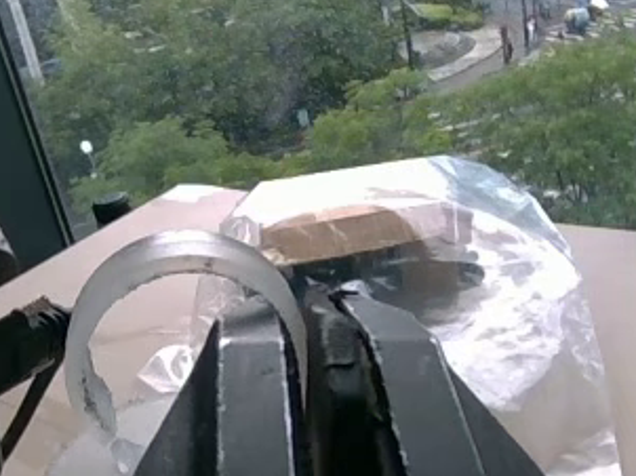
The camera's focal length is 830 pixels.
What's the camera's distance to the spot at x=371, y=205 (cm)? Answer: The depth is 51.6 cm.
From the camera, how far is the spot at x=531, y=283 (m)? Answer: The depth is 0.462 m.
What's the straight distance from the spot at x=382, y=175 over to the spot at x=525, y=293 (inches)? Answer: Estimated: 5.6 in.
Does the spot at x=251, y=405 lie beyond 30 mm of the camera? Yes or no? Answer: yes
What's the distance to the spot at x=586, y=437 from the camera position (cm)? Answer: Roughly 39.3 cm.
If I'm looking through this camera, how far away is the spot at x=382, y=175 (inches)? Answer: Around 22.1 in.
